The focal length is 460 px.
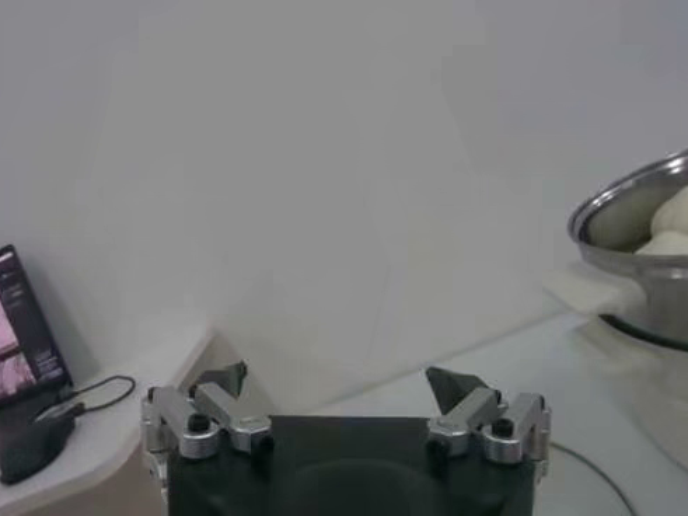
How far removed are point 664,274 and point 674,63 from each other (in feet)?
1.52

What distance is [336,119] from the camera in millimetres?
662

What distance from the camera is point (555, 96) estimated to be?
646 millimetres

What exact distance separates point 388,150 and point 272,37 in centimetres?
22.7

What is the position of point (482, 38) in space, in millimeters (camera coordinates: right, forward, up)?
(187, 632, 296)

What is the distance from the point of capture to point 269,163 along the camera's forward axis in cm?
67.9

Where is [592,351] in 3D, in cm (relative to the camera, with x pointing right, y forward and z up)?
(21.6, 41.1, -8.1)

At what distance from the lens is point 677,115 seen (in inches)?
25.42

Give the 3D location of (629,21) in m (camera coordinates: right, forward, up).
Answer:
(0.374, 0.619, 0.309)

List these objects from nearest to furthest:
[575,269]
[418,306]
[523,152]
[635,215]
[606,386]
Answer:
[575,269], [635,215], [606,386], [523,152], [418,306]

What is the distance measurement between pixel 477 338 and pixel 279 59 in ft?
1.68

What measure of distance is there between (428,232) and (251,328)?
32.0 centimetres

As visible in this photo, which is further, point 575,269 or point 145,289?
point 145,289

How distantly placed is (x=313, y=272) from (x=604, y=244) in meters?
0.40

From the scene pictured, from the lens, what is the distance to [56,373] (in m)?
0.72

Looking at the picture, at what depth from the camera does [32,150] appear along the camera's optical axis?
683 millimetres

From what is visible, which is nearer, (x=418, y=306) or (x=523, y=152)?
(x=523, y=152)

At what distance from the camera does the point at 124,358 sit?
2.504 feet

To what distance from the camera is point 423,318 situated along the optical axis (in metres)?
0.73

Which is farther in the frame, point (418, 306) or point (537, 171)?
point (418, 306)

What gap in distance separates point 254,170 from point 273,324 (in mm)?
246

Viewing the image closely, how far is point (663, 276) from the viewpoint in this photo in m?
0.32

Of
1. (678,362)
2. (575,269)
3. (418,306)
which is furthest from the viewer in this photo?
(418,306)
